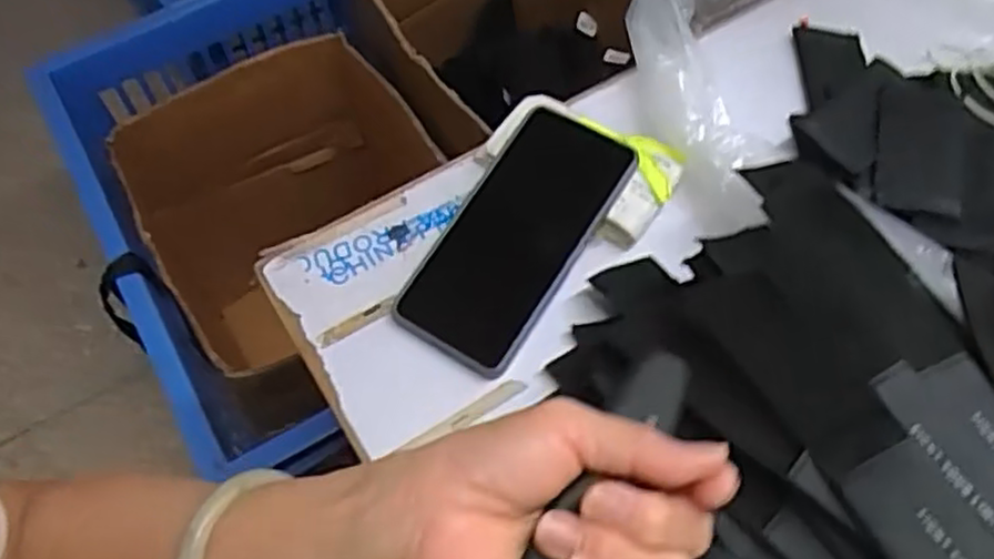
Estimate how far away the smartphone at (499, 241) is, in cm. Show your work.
Edges: (586, 126), (440, 351)
Physical span parallel to the image plane ≈ 16.4 cm
Span in pixels = √((586 - 440)² + (351 - 126)²) = 268 px
Focal length ≈ 790 px
Depth = focal length · physical span / span in pixels = 790 · 16.4 / 268 = 48.3 cm
